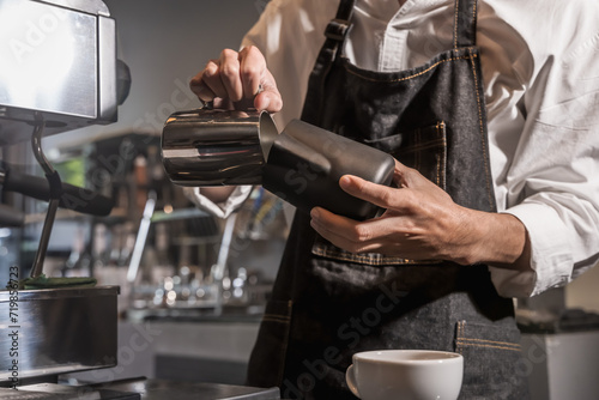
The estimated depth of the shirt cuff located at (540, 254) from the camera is 111 cm.
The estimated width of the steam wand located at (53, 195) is 1 cm.
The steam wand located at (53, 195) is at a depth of 100 cm.
